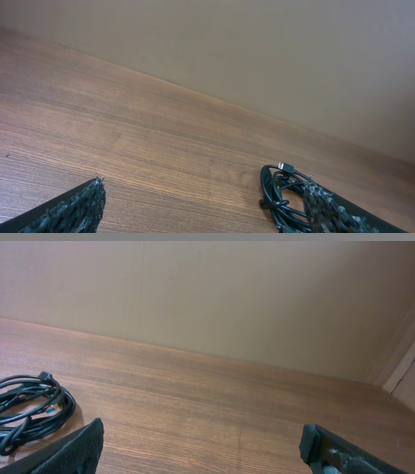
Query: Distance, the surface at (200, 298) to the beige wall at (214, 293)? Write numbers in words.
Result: Four centimetres.
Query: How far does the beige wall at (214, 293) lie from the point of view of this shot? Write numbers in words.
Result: Fifty-seven centimetres.
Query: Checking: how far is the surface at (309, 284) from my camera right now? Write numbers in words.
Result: Fifty-five centimetres.
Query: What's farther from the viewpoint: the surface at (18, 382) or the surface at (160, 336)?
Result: The surface at (160, 336).
